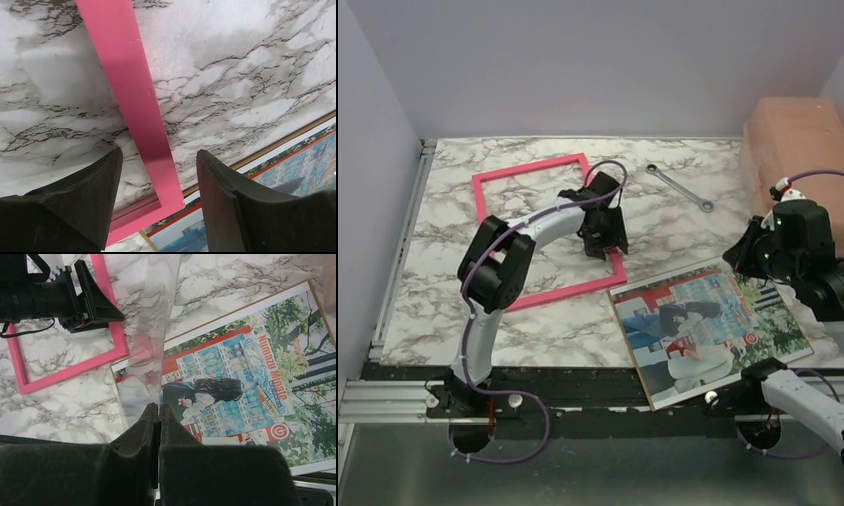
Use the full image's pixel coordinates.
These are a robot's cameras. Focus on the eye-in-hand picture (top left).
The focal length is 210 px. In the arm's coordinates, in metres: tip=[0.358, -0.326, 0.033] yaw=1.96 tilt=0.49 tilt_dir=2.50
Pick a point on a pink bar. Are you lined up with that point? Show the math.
Pink bar: pixel (126, 79)
Going straight down, the gripper lands at: (160, 154)
Error right in the image ≈ -0.018 m
Error up in the image ≈ 0.061 m
Image right, in the arm's axes = (cos(yaw), sin(yaw)) = (cos(1.96), sin(1.96)) = (-0.379, 0.925)
Image up, in the arm's axes = (-sin(yaw), cos(yaw)) = (-0.925, -0.379)
Move = error right × image right + error up × image up = -0.018 × (-0.379, 0.925) + 0.061 × (-0.925, -0.379) = (-0.050, -0.040) m
Target = tip + move = (0.358, -0.326) + (-0.050, -0.040) = (0.308, -0.366) m
Distance to move = √((-0.050)² + (-0.040)²) = 0.064 m
Lined up (within 0.02 m)? 0.064 ≥ 0.02, so no
